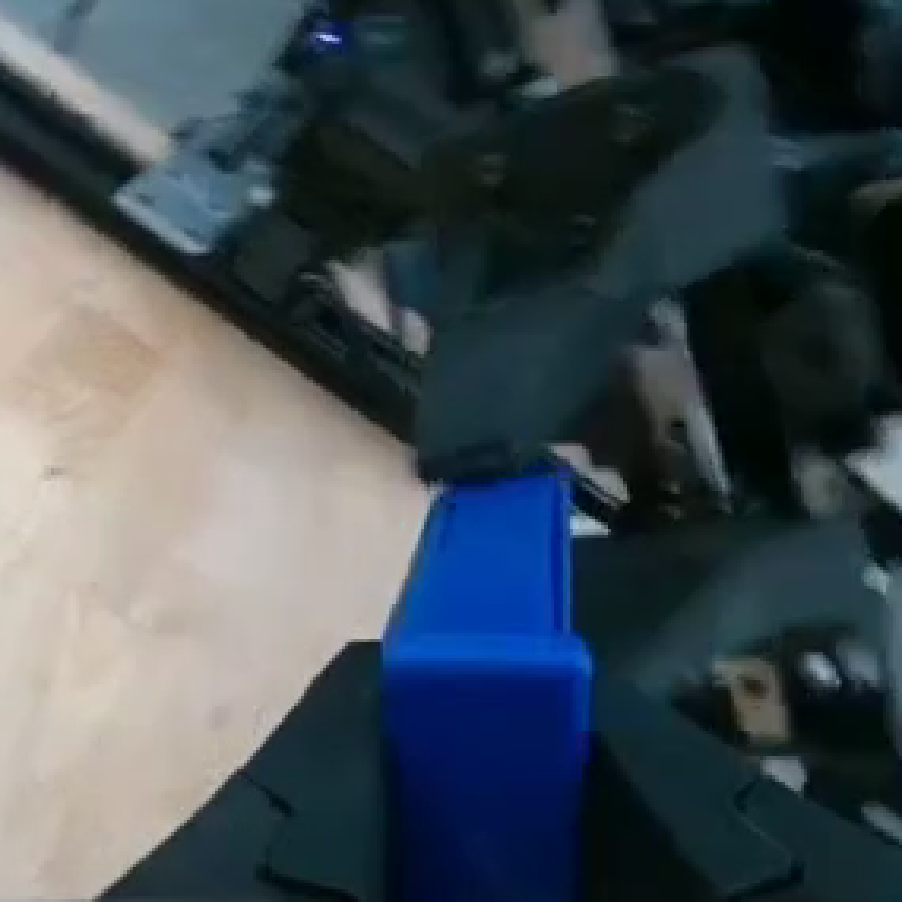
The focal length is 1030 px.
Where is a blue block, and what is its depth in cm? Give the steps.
Pixel: (485, 653)
Opposite edges: (387, 745), (587, 745)
Size in pixels = 587 - 387 = 200 px
Real size: about 1.6 cm
Depth = focal length * real size / size in pixels = 1030 * 1.6 / 200 = 8.2 cm
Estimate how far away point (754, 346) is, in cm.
19.3
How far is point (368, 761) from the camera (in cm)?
7.8
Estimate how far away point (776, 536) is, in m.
0.19
